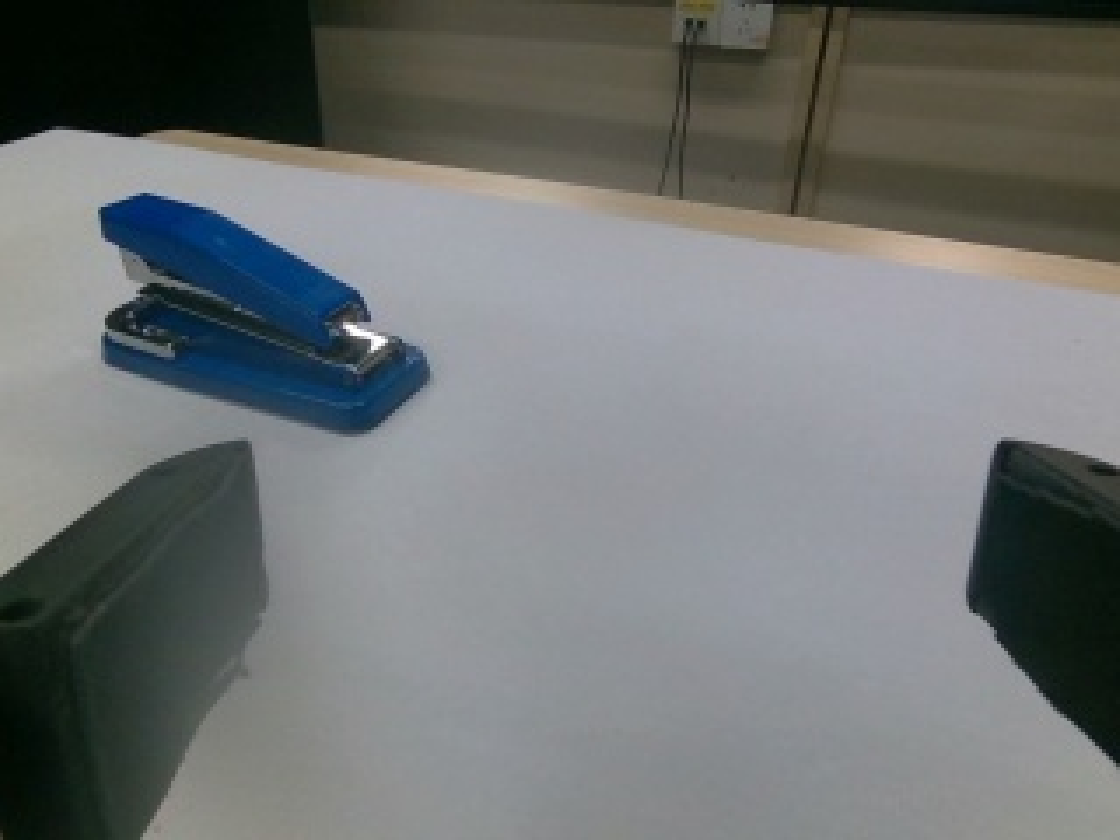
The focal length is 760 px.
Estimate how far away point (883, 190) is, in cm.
141.1
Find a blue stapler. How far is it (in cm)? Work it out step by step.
Pixel: (239, 327)
Edges: (235, 402), (277, 250)
Size in pixels = √((277 − 235)² + (402 − 250)²) = 158 px
True size ≈ 5.8 cm
Depth = focal length × true size / size in pixels = 760 × 5.8 / 158 = 27.9 cm
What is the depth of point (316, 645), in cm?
19.3
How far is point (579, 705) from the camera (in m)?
0.178
